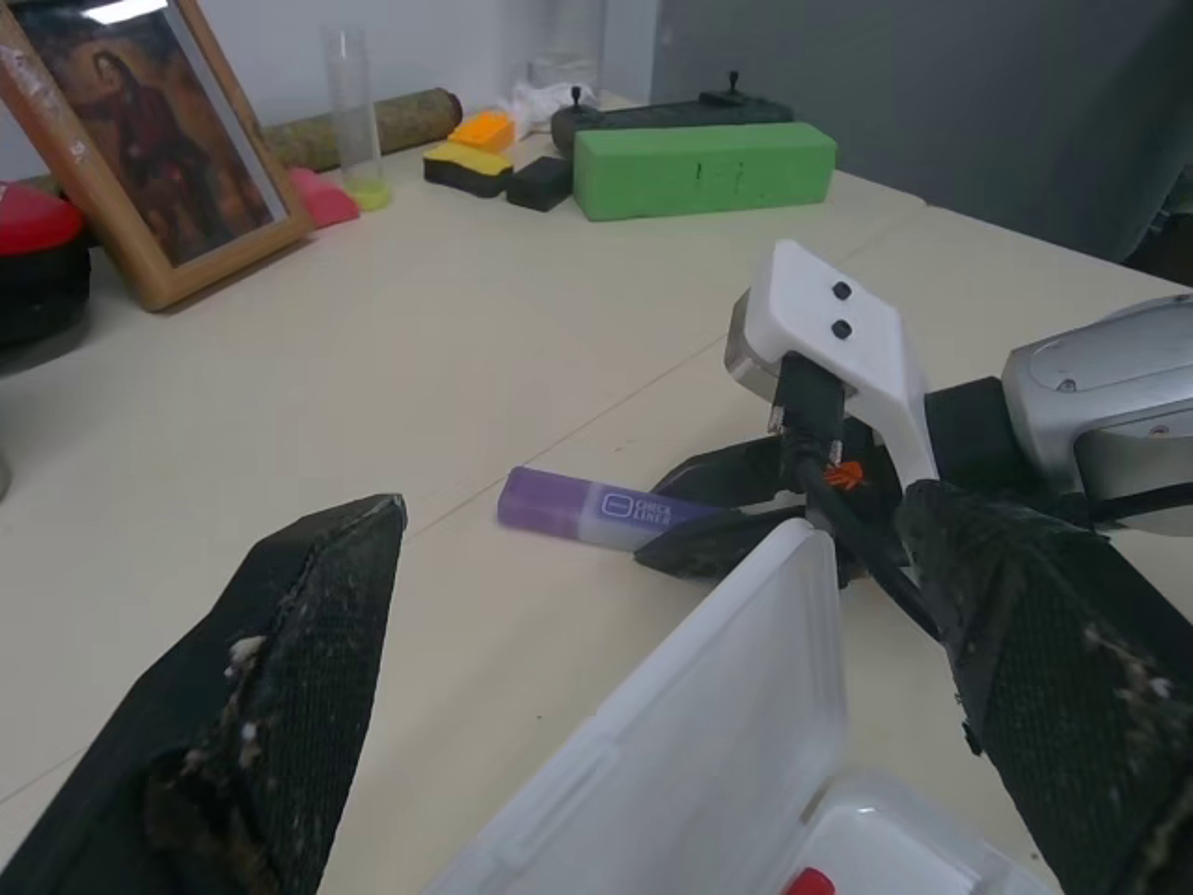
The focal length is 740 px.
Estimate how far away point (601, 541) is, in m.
0.29
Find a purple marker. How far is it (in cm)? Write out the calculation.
Location: (541, 502)
Edge pixels: (502, 494), (670, 529)
Size in pixels = sqrt((670 - 502)^2 + (529 - 494)^2) = 172 px
Real size: about 7.1 cm
Distance from the camera = focal length * real size / size in pixels = 740 * 7.1 / 172 = 30.5 cm
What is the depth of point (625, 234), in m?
0.53
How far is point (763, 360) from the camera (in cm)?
20.5
